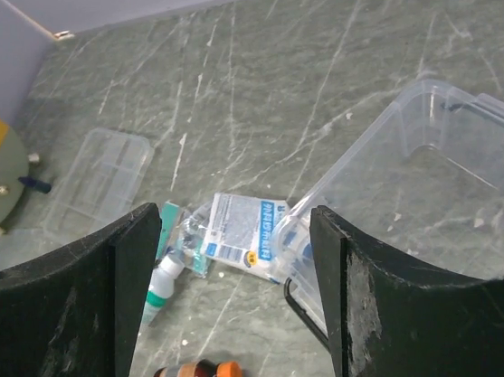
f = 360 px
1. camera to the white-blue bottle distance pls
453 mm
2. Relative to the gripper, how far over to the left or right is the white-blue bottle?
left: 107 mm
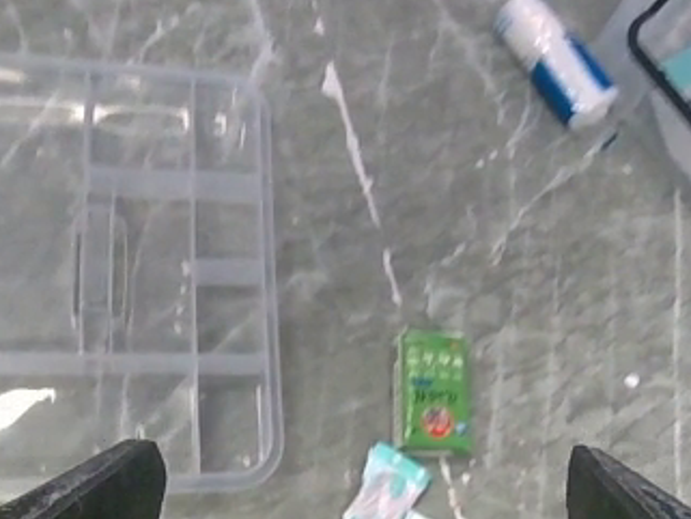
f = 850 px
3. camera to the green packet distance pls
393 mm
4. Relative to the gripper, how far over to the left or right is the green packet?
right: 14 mm
